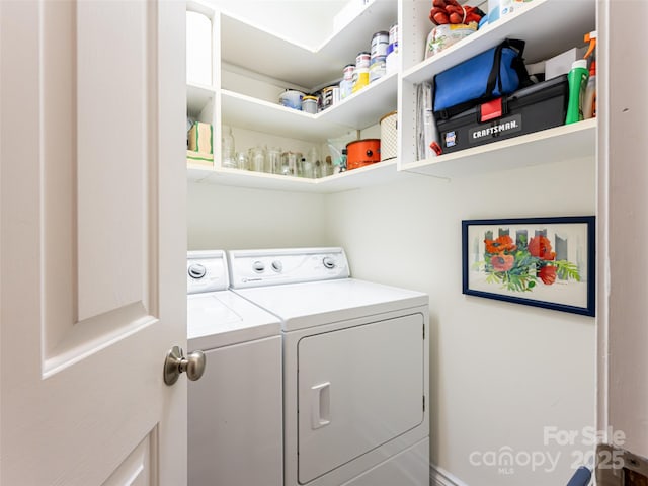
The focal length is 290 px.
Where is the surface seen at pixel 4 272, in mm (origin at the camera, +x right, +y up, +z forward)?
(-329, -31, 302)

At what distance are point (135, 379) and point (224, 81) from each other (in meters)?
1.86

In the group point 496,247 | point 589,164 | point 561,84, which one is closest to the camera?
point 561,84

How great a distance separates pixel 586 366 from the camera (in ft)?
3.46

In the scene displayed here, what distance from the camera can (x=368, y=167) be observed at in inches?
57.4

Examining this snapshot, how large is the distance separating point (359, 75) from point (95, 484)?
1.73 meters

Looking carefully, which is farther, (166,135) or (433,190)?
(433,190)

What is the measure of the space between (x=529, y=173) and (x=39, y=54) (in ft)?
4.76

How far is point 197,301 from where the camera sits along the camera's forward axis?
4.42ft

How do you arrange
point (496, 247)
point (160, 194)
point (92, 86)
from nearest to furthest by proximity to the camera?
point (92, 86) → point (160, 194) → point (496, 247)

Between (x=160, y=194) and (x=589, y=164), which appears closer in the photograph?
(x=160, y=194)

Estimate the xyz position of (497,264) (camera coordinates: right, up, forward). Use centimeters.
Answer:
(75, -9, 126)

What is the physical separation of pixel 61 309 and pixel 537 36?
1.41 meters

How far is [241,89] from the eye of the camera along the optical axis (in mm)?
1907

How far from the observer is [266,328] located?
1014mm

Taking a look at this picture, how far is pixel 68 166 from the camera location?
39cm

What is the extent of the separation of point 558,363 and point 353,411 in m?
0.81

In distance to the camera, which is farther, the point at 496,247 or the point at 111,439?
the point at 496,247

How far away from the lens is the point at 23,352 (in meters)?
0.32

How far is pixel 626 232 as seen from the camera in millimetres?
307

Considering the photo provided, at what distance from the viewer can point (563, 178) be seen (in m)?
1.11

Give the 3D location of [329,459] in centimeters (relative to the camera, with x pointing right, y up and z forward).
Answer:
(2, -82, 111)

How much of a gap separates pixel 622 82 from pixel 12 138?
65cm
